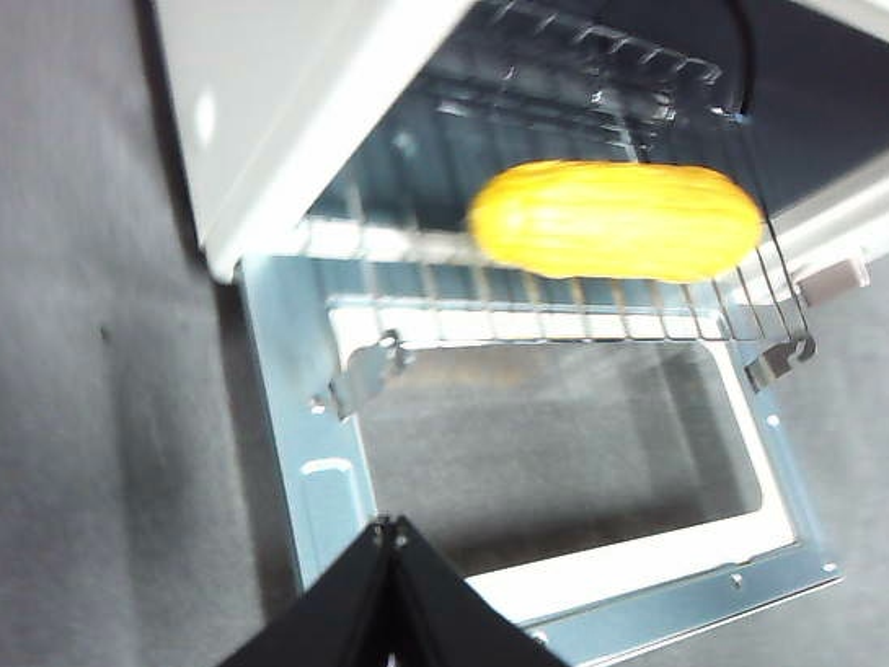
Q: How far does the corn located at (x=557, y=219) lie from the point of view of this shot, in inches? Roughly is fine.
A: 11
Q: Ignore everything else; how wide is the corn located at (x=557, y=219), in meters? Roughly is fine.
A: 0.04
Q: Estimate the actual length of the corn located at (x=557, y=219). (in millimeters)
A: 118
